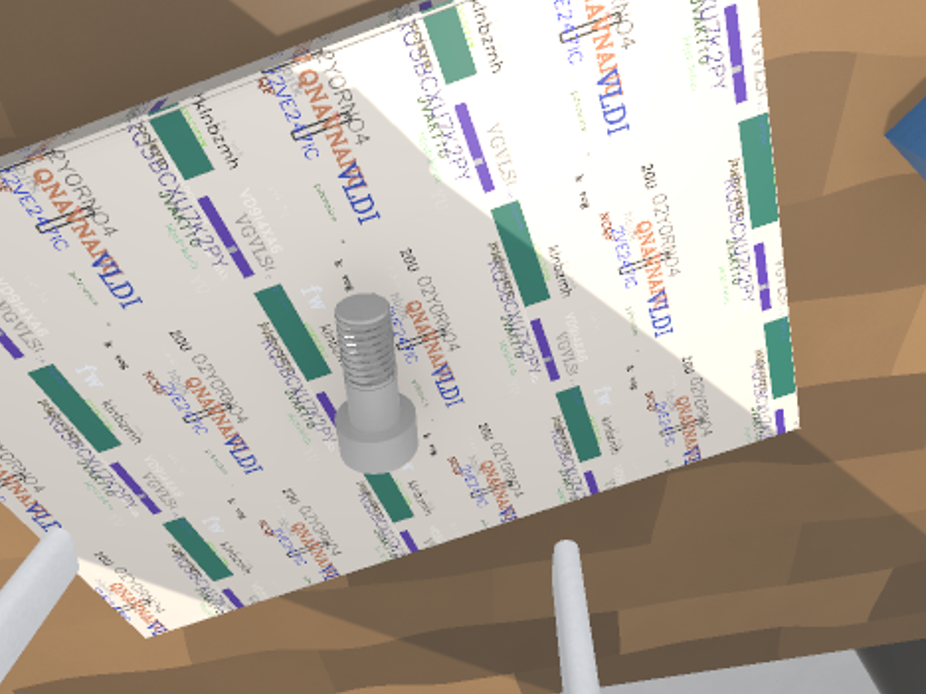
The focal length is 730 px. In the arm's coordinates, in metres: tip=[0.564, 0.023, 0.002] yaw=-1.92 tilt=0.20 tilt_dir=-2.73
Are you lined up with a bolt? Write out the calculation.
Bolt: at (372, 390)
Spot straight below the gripper: (333, 331)
Error right in the picture ≈ 0.009 m
Error up in the picture ≈ -0.006 m
Picture right, in the arm's axes = (cos(yaw), sin(yaw)) = (cos(-1.92), sin(-1.92)) = (-0.342, -0.940)
Picture up, in the arm's axes = (-sin(yaw), cos(yaw)) = (0.940, -0.342)
Move = error right × picture right + error up × picture up = 0.009 × (-0.342, -0.940) + (-0.006) × (0.940, -0.342) = (-0.009, -0.006) m
New position = tip + move = (0.564, 0.023) + (-0.009, -0.006) = (0.555, 0.017) m
Length of the move = √((-0.009)² + (-0.006)²) = 0.011 m
Lined up (within 0.02 m)? 0.011 < 0.02, so yes
